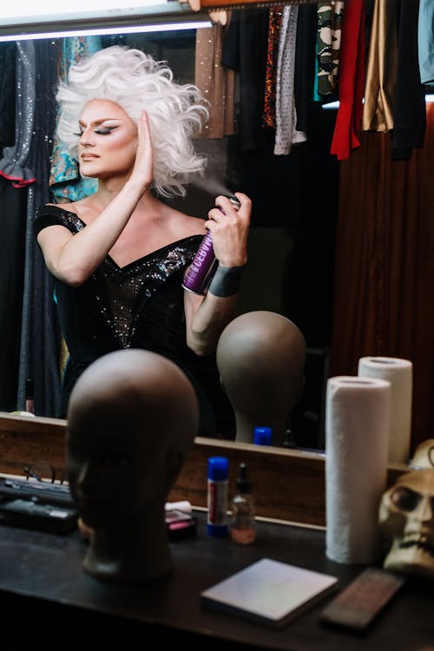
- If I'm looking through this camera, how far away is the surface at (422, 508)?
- 1.36 meters.
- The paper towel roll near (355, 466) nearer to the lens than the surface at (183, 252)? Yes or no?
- Yes.
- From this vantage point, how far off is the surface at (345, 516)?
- 1.41 meters.
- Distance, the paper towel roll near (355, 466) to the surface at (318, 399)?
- 0.21 meters.
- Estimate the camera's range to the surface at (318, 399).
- 1.60 meters.
